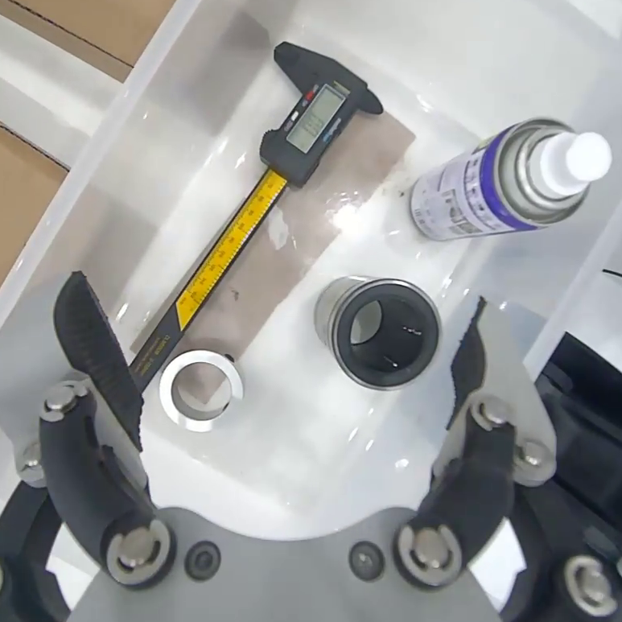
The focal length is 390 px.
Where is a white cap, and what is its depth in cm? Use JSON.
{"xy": [569, 165], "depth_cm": 13.1}
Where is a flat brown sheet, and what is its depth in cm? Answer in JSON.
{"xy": [366, 164], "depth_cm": 24.1}
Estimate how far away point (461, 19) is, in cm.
18.5
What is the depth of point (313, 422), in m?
0.247
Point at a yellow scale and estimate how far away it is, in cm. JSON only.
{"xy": [255, 216], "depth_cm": 23.1}
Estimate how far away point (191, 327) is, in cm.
23.9
